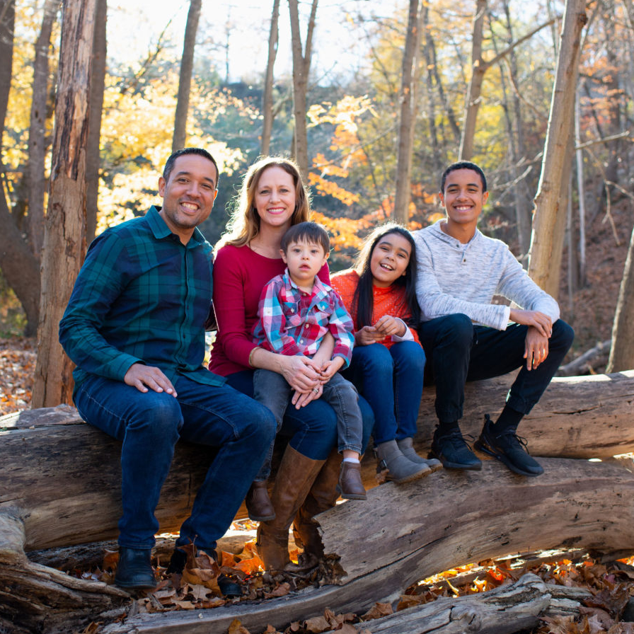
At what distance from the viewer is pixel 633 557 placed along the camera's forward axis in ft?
16.6

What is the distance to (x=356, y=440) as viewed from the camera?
11.2ft

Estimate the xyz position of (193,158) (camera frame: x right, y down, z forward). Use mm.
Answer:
(-691, -890, 3583)

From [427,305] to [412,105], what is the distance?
302 inches

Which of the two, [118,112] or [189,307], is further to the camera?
[118,112]

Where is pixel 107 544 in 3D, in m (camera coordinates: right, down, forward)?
(-1.21, 1.32, 3.73)

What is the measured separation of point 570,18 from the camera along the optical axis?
239 inches

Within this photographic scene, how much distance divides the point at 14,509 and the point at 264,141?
32.4 feet

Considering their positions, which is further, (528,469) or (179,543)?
(528,469)

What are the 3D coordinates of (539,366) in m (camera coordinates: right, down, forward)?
(1.41, 0.31, 4.07)

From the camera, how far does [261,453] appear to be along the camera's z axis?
3.22 m

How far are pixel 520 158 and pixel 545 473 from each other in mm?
14892

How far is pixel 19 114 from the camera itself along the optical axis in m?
16.5

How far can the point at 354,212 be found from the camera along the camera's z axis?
22.1 meters

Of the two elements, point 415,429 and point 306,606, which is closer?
point 306,606

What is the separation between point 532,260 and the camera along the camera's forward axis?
21.1 ft

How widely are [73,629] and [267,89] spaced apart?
10941 mm

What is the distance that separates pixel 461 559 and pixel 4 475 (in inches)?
103

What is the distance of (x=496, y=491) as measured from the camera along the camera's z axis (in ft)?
13.2

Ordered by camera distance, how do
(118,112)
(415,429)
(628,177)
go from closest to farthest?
(415,429)
(118,112)
(628,177)

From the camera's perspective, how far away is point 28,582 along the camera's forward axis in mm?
2736

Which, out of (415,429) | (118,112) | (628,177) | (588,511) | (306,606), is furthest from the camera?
(628,177)

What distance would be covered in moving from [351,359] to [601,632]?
1940mm
